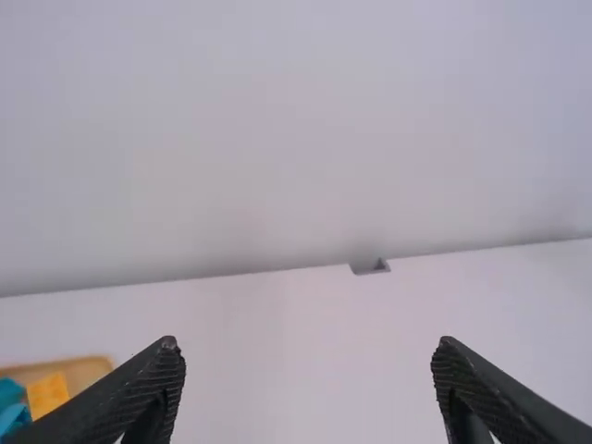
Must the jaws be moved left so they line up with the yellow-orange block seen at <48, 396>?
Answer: yes
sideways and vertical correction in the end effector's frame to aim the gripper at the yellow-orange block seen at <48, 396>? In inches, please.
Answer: Go 10.0 inches to the left and 9.2 inches down.
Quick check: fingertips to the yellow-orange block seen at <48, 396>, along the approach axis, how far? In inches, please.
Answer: 6.8 inches in the pointing direction.
